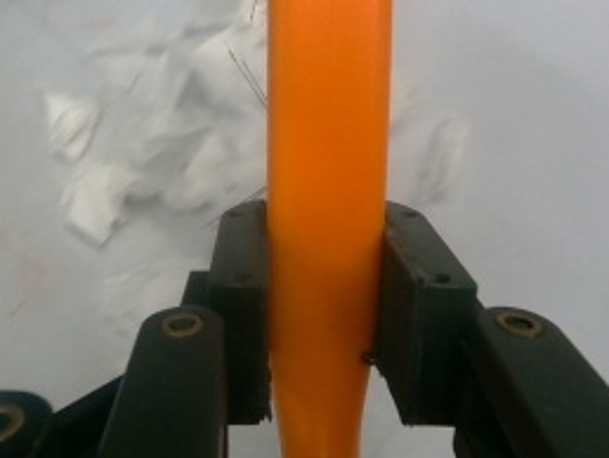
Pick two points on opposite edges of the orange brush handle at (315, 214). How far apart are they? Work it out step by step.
Actual size ≈ 2.0 cm
Edges: (270, 214), (383, 214)
Size in the image = 383 - 270 = 113 px
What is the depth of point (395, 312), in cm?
8.4
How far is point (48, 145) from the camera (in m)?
0.26
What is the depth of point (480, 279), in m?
0.20
